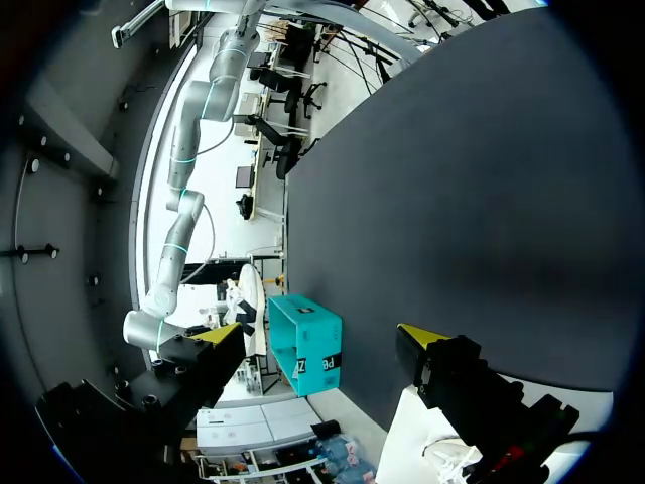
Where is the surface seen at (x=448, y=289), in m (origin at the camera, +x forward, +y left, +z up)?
(0.333, -0.235, -0.078)

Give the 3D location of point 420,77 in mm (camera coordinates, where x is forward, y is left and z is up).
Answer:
(340, -238, 403)

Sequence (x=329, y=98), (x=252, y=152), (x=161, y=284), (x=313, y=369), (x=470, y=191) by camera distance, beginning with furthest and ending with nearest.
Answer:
(x=252, y=152)
(x=329, y=98)
(x=313, y=369)
(x=161, y=284)
(x=470, y=191)

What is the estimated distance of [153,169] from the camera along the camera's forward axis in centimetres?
253.8

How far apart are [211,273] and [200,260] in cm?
87.6

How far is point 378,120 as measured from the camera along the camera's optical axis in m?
0.499

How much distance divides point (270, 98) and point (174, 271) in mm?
3351

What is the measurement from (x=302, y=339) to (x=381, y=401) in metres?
0.303

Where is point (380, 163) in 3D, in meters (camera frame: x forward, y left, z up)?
(0.504, -0.155, 0.215)

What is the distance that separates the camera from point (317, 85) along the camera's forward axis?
2472 mm

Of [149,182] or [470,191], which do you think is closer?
[470,191]

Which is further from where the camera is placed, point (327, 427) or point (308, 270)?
point (327, 427)

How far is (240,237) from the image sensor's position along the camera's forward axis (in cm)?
319.3

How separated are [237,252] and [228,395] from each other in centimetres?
245.3

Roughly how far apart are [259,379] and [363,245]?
11.320ft

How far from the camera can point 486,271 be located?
26.6cm

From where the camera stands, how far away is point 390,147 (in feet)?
1.533

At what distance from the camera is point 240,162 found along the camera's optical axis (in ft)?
10.434

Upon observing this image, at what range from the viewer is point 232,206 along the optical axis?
3135 millimetres

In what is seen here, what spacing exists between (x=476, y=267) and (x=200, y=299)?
351.9cm

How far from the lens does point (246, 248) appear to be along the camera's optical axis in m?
3.230

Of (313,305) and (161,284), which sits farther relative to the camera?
(313,305)

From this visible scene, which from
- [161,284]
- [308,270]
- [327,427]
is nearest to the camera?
[161,284]
